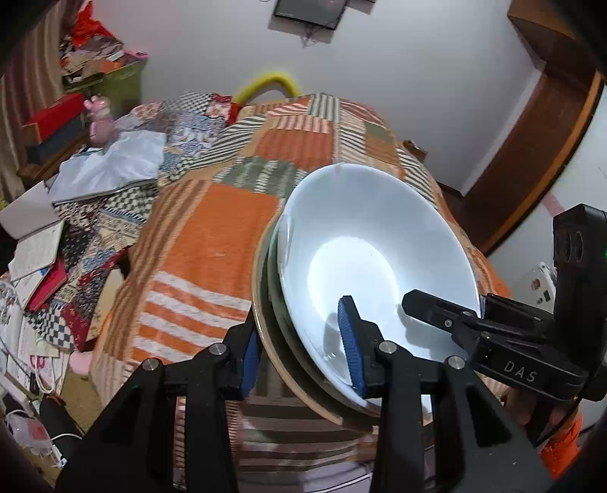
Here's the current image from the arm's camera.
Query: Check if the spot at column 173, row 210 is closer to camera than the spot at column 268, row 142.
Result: Yep
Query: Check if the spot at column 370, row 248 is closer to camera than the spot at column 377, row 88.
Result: Yep
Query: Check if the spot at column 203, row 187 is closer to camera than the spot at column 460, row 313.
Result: Nope
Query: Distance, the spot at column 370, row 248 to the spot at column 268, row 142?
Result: About 40.8 centimeters
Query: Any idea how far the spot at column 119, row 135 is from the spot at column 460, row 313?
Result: About 105.1 centimeters
